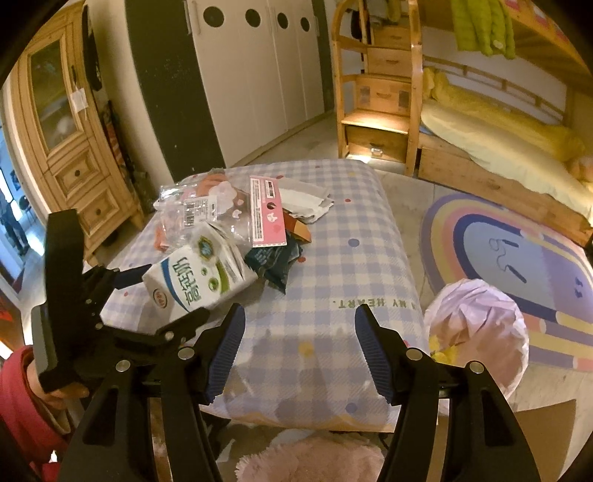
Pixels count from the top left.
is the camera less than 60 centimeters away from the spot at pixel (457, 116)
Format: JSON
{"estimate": false}

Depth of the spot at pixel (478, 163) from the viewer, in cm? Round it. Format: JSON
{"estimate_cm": 88}

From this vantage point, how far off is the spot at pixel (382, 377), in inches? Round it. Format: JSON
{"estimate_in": 3}

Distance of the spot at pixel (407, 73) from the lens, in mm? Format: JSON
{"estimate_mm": 1233}

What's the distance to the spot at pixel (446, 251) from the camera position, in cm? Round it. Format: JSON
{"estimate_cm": 79}

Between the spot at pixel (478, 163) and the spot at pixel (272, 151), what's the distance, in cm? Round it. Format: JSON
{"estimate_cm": 145}

